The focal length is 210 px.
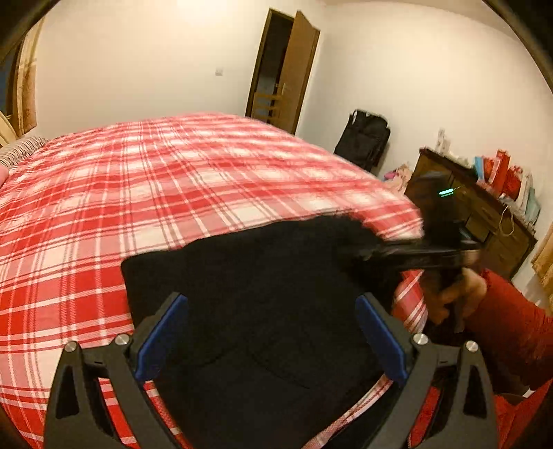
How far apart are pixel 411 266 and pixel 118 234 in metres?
0.373

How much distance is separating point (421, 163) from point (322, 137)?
1559 millimetres

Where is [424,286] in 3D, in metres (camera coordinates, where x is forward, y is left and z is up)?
(0.203, -0.189, -0.062)

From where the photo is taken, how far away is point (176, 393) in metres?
0.117

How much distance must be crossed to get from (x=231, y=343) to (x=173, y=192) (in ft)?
1.026

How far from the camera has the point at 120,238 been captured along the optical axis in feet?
0.810

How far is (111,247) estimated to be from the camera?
230mm

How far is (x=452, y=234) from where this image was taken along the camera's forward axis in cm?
16.6

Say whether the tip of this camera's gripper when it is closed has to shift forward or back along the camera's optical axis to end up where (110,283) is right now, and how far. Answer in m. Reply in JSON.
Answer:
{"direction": "forward", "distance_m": 0.057}

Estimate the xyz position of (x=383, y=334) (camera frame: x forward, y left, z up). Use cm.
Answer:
(7.5, -4.9, -4.3)

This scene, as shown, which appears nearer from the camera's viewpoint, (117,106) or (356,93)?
(117,106)

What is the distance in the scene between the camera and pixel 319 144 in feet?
8.416

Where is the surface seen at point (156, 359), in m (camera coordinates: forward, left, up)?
(0.070, 0.049, -0.053)

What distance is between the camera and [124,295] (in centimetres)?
18.6

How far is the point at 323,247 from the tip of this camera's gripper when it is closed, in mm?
137

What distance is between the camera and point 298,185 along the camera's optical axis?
49.2 centimetres

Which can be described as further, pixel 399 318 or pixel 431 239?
pixel 399 318

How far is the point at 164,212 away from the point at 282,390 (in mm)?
306

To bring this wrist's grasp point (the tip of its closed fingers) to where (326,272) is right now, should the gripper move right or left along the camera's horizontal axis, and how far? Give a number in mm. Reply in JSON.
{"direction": "right", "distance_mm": 63}

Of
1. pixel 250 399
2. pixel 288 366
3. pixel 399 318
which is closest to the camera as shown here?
pixel 250 399

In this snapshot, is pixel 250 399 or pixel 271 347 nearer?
pixel 250 399

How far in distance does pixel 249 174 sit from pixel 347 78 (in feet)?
7.944

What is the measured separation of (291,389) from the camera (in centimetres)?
13.6

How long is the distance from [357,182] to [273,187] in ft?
1.056

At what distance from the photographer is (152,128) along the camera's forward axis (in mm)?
811

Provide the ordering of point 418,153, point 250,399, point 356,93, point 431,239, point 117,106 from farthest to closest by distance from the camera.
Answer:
point 356,93 → point 418,153 → point 117,106 → point 431,239 → point 250,399

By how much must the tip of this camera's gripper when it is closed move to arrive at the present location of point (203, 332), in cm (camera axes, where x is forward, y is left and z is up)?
(2.8, 5.5, -4.6)
